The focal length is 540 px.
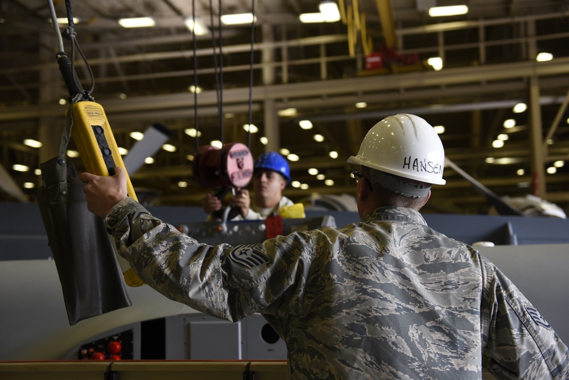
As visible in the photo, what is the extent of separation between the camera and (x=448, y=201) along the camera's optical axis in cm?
2106

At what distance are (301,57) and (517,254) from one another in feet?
31.2

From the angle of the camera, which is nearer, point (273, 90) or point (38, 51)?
point (273, 90)

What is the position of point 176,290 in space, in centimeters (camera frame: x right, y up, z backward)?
(-24, -23, -122)

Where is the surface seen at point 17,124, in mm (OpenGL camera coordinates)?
(-6424, 1580, -13047)

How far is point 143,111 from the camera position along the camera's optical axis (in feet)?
39.1

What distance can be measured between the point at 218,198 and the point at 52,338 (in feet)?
4.09

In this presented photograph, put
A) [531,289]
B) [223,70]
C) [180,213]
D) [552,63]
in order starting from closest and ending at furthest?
[531,289] < [180,213] < [552,63] < [223,70]

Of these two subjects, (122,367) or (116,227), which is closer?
(116,227)

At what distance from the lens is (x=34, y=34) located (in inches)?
491

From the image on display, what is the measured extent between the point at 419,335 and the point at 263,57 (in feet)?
33.6

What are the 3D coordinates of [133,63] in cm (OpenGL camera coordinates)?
(-371, 309, -1332)

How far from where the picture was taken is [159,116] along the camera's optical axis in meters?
11.7

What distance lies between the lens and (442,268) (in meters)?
1.42

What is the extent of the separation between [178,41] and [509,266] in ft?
33.6

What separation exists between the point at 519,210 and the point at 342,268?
552 centimetres

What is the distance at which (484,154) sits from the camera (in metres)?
15.1

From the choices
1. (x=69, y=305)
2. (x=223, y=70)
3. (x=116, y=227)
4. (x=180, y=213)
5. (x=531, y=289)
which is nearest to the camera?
(x=116, y=227)

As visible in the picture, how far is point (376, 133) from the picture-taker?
1706 mm

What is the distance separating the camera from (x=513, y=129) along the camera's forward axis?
14.2 m

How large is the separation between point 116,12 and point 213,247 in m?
10.7

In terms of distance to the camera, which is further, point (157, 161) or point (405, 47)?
point (157, 161)

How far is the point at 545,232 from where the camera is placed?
5082 millimetres
